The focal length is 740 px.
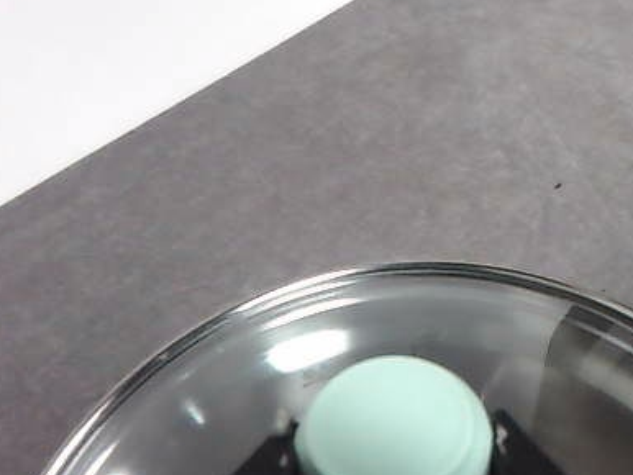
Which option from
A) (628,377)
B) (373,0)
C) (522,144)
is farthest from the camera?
(373,0)

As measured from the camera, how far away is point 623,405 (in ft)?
0.520

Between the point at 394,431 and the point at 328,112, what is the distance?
1.469ft

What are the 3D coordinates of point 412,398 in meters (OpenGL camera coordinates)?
(0.014, -0.023, -0.106)

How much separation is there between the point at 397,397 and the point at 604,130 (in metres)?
0.415

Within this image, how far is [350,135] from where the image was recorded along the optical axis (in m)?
0.509

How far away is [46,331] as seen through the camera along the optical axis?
0.407m

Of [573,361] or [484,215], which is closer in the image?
[573,361]

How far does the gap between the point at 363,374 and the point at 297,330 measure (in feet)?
0.239

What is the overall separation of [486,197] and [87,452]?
1.051 ft

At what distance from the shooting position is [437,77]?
0.550m

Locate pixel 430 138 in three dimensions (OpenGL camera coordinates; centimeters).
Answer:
(7.6, 6.6, -49.3)

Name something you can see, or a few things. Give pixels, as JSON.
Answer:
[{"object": "clear lid", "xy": [187, 428]}]

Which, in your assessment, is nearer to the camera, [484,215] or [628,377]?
[628,377]

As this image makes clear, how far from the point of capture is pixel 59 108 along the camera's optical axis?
1.665 ft

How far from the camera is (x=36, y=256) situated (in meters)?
0.457

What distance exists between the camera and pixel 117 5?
50.9 centimetres

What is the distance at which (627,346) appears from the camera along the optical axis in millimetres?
163
